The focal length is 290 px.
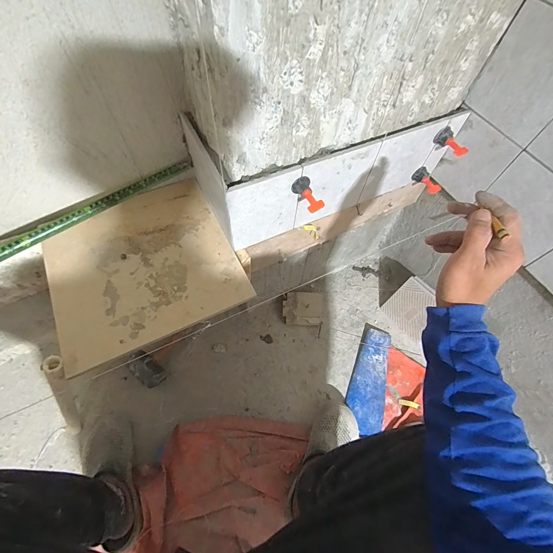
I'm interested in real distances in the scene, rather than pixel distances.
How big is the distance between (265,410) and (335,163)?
618mm

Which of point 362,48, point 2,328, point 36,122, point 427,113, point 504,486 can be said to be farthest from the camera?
point 2,328

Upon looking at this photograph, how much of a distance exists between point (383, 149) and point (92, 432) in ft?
2.89

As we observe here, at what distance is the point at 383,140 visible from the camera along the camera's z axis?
479 mm

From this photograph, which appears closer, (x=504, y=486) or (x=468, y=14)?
(x=504, y=486)

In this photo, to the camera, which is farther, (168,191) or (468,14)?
(168,191)

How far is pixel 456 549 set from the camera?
26.0 centimetres

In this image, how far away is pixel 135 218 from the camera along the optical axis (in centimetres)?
54.9

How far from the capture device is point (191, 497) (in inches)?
25.93

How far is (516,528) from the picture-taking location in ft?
0.80

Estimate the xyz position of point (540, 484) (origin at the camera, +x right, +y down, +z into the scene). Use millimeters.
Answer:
(233, 184, 258)

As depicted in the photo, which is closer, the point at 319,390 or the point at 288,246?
the point at 288,246

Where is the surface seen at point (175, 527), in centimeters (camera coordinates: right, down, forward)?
(-21.7, 54.1, 62.8)

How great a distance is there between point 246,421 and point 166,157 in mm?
638

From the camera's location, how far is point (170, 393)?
0.78 metres

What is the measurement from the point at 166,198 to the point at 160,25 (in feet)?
0.88

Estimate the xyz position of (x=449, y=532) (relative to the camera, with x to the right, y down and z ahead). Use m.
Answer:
(0.159, 0.235, 0.268)

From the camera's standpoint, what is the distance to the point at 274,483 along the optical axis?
68.0 centimetres

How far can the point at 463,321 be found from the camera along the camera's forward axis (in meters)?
0.30

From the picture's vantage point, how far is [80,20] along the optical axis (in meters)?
0.35

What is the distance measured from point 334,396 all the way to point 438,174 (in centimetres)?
59.7

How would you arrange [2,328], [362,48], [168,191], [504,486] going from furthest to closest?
1. [2,328]
2. [168,191]
3. [362,48]
4. [504,486]

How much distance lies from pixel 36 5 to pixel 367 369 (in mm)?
897
